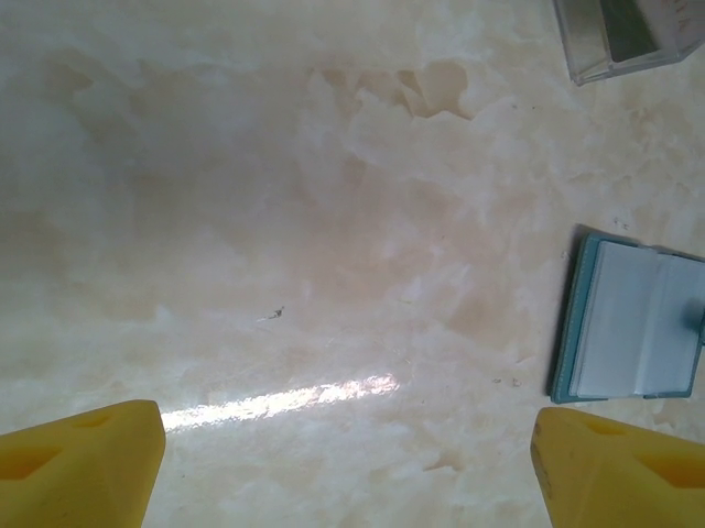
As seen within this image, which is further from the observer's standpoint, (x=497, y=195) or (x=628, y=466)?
(x=497, y=195)

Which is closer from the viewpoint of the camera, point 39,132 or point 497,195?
point 39,132

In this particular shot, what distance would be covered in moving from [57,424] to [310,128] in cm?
13.8

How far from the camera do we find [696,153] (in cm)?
30.3

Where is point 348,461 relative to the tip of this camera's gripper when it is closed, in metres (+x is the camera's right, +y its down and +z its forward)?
(0.001, 0.058, 0.112)

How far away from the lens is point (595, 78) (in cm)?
23.9

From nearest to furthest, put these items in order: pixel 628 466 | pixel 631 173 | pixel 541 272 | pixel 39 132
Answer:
pixel 628 466 → pixel 39 132 → pixel 541 272 → pixel 631 173

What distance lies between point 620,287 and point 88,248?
28.6 centimetres

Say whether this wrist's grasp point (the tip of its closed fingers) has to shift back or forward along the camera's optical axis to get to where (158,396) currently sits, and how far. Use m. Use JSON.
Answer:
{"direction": "forward", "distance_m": 0.071}

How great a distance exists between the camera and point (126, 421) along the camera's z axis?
0.262 feet

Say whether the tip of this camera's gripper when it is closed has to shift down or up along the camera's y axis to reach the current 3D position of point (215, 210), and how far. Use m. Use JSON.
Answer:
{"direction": "up", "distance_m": 0.056}

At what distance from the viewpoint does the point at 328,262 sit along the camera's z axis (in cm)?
19.0

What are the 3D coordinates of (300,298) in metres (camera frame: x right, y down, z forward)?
(-0.019, 0.013, 0.186)

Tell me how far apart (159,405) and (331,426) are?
76 millimetres

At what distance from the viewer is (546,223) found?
24.6cm

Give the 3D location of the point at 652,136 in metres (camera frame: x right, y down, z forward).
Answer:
(0.201, -0.085, 0.279)

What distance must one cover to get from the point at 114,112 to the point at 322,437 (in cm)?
15.7

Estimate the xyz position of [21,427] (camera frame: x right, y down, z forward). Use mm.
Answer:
(-111, 55, 147)

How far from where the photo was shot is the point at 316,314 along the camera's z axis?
19.0cm

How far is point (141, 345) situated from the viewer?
0.160 meters

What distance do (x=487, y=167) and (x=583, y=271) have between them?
90mm

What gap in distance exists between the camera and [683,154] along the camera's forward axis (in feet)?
0.973

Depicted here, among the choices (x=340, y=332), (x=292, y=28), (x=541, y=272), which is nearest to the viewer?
(x=292, y=28)

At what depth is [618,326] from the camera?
0.270 metres

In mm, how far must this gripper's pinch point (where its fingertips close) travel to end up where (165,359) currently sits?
99

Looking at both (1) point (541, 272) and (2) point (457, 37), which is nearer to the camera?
(2) point (457, 37)
